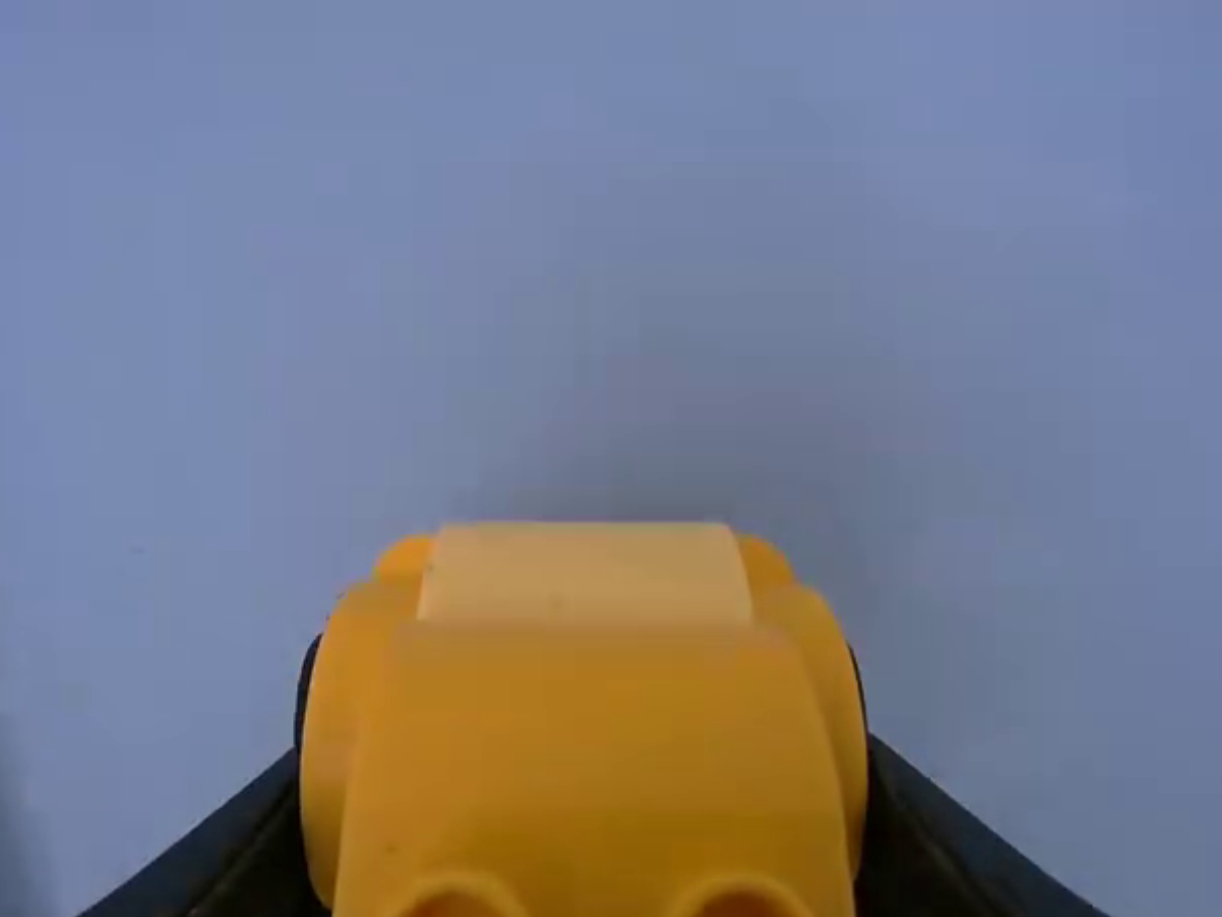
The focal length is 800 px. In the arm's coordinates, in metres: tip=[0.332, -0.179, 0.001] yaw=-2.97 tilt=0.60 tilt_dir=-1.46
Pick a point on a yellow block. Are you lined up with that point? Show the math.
Yellow block: at (595, 770)
Where the gripper would land, going straight down: (582, 786)
Gap right in the picture ≈ 0.000 m
Gap up in the picture ≈ 0.008 m
Picture right, in the arm's axes = (cos(yaw), sin(yaw)) = (cos(-2.97), sin(-2.97)) = (-0.985, -0.171)
Picture up, in the arm's axes = (-sin(yaw), cos(yaw)) = (0.171, -0.985)
Move = gap right × picture right + gap up × picture up = 0.000 × (-0.985, -0.171) + 0.008 × (0.171, -0.985) = (0.001, -0.008) m
Target = tip + move = (0.332, -0.179) + (0.001, -0.008) = (0.333, -0.187) m
Distance to move = √(0.001² + (-0.008)²) = 0.008 m
Lined up (within 0.02 m)? 0.008 < 0.02, so yes
